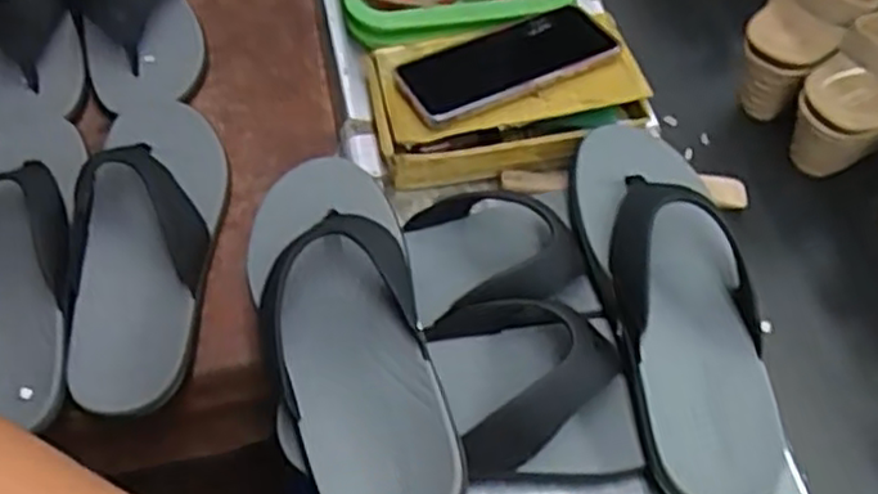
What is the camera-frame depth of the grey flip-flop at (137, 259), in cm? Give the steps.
Edges: (171, 101), (104, 416)
Physical size across the view ≈ 25.0 cm
Size in pixels = sqrt((171 - 104)^2 + (416 - 101)^2) = 322 px
Focal length ≈ 840 px
Distance from the camera = focal length * physical size / size in pixels = 840 * 25.0 / 322 = 65.2 cm
